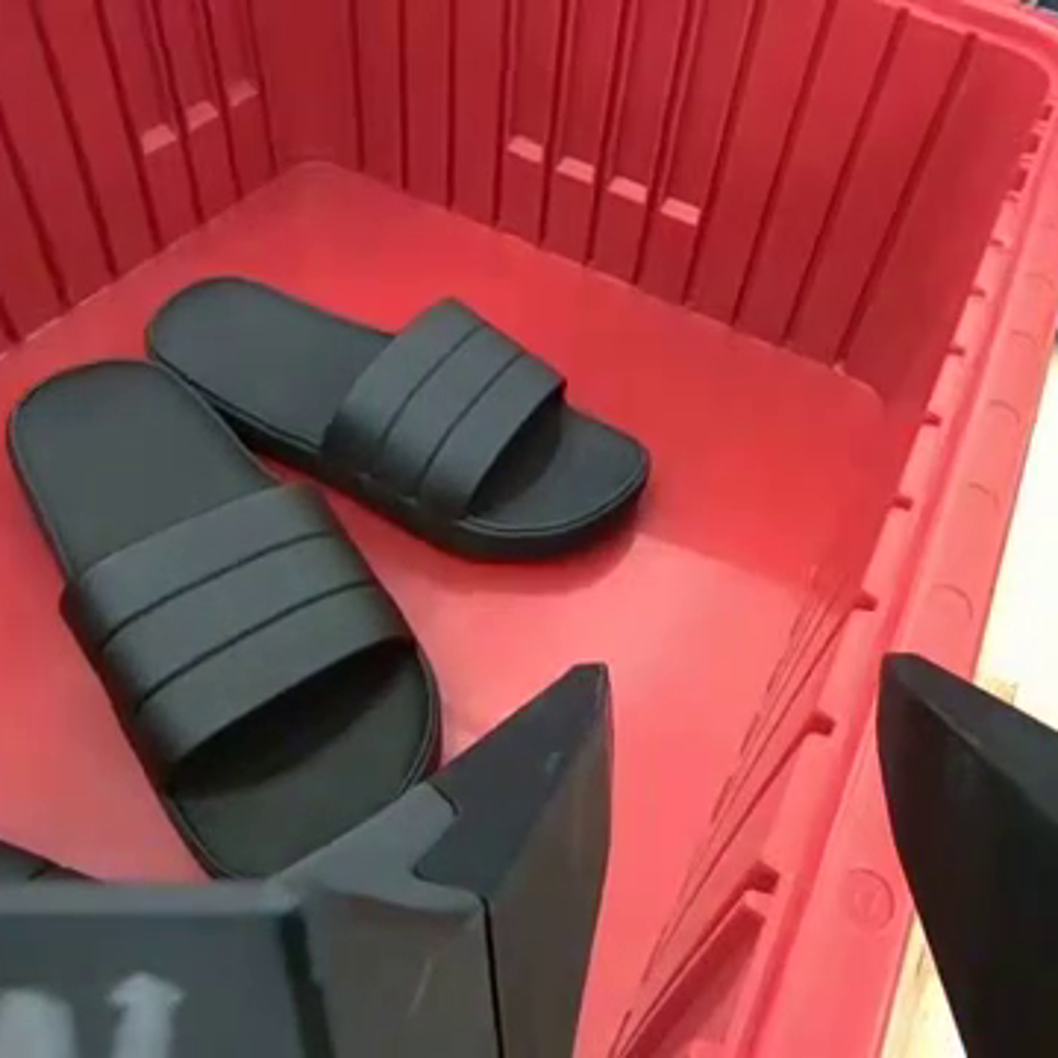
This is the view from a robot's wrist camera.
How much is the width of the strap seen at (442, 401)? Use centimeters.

8.7 cm.

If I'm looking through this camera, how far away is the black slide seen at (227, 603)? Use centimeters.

31.9 cm.

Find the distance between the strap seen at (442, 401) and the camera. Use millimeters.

402 mm.

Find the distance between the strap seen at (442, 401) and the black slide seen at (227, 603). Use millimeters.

127 mm.

